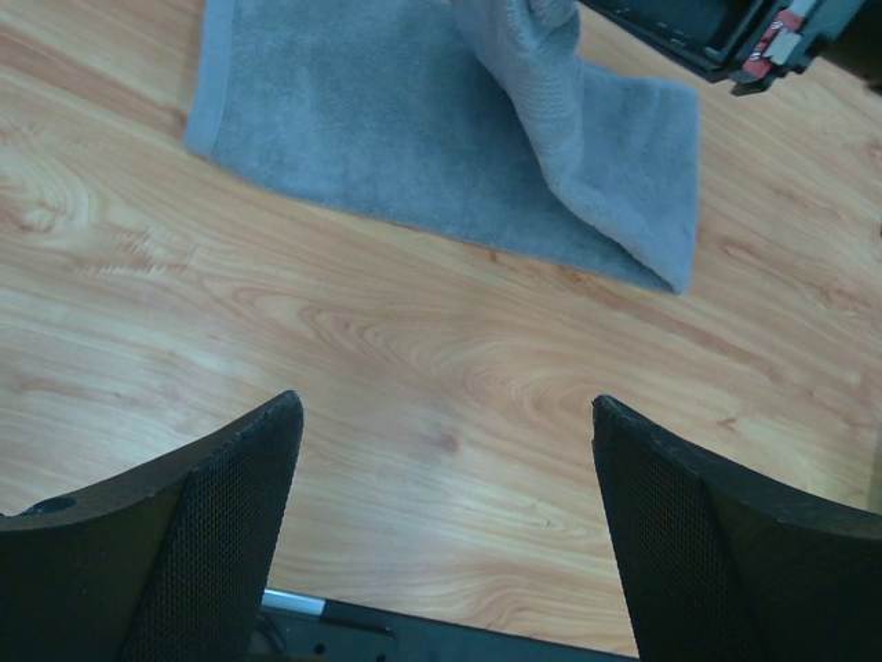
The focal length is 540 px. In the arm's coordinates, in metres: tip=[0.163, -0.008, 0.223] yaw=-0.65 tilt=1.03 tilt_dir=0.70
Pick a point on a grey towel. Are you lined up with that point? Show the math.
Grey towel: pixel (360, 106)
Going straight down, the gripper lands at: (333, 405)
Offset right in the image ≈ 0.009 m
Offset up in the image ≈ 0.204 m
Image right, in the arm's axes = (cos(yaw), sin(yaw)) = (cos(-0.65), sin(-0.65)) = (0.796, -0.605)
Image up, in the arm's axes = (-sin(yaw), cos(yaw)) = (0.605, 0.796)
Move = offset right * image right + offset up * image up = 0.009 * (0.796, -0.605) + 0.204 * (0.605, 0.796) = (0.131, 0.157) m
Target = tip + move = (0.163, -0.008) + (0.131, 0.157) = (0.294, 0.149) m
Distance to move = sqrt(0.131^2 + 0.157^2) = 0.204 m
Lined up (within 0.02 m)? 0.204 >= 0.02, so no
